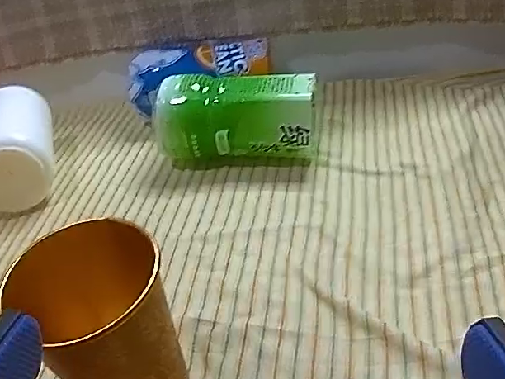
Q: which direction does the white cup have to move sideways to be centered in the pic?
A: Right.
Q: Can you tell me if the green bottle is right or left of the white cup in this shot?
A: Right.
Q: Compared to the blue-orange package, is the white cup more to the left or to the right in this photo?
A: Left.
